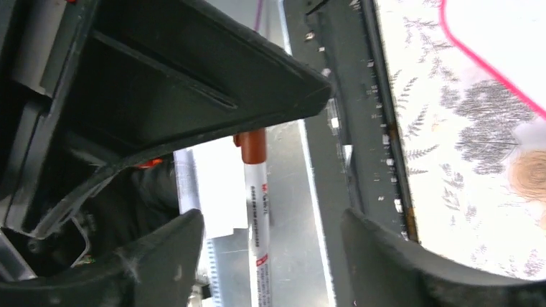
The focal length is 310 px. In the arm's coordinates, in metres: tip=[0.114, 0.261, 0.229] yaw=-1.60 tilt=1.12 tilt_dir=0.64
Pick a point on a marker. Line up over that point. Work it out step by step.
Marker: at (250, 140)
Going straight down, the gripper lands at: (271, 213)
Gap right in the image ≈ 0.012 m, ignoring height (the point only appears left of the landing spot because of the viewpoint)
Gap up in the image ≈ 0.034 m
Image right, in the arm's axes = (cos(yaw), sin(yaw)) = (cos(-1.60), sin(-1.60)) = (-0.029, -1.000)
Image up, in the arm's axes = (-sin(yaw), cos(yaw)) = (1.000, -0.029)
Move = gap right × image right + gap up × image up = 0.012 × (-0.029, -1.000) + 0.034 × (1.000, -0.029) = (0.034, -0.013) m
Goal = tip + move = (0.114, 0.261) + (0.034, -0.013) = (0.148, 0.248) m
Length of the move = √(0.034² + (-0.013)²) = 0.036 m
Already lined up (within 0.02 m)? 0.036 ≥ 0.02, so no
